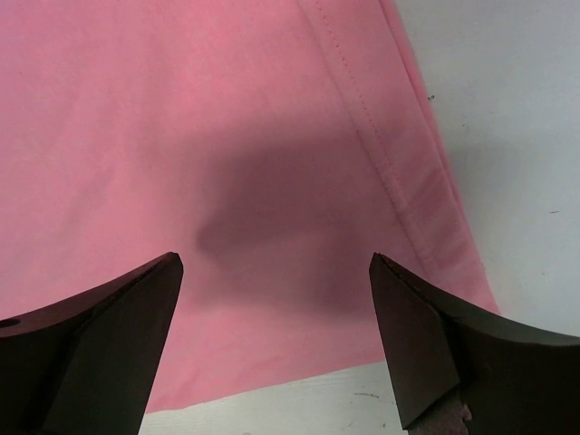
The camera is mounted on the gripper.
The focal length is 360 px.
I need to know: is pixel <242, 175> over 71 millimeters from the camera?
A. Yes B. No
A
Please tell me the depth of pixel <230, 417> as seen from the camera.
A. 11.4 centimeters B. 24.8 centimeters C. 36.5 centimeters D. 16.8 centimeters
B
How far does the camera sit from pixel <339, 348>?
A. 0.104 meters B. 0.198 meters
B
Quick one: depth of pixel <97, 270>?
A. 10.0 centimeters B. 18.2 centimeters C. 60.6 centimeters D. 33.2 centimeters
B
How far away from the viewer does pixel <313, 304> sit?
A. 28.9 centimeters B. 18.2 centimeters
B
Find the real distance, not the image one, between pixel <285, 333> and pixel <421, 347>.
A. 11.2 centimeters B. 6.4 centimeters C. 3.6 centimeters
A
